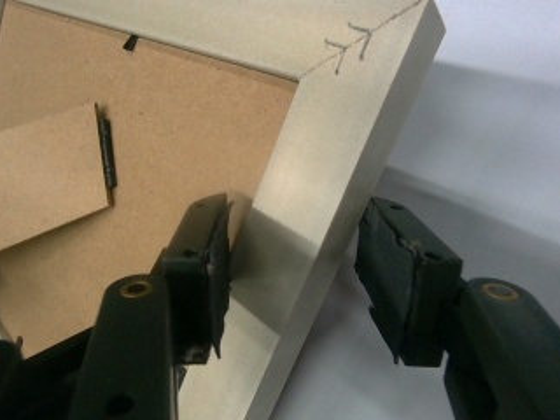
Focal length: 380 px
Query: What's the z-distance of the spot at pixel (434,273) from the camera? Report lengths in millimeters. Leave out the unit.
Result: 72
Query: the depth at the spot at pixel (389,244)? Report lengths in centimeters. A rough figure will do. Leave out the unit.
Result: 8
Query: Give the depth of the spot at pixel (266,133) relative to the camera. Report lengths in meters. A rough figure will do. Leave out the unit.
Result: 0.11
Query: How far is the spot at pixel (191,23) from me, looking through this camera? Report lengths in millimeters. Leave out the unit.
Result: 128
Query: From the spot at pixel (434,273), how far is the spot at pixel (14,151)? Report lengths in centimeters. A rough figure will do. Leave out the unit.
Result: 18
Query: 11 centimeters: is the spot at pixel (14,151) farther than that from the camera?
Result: yes
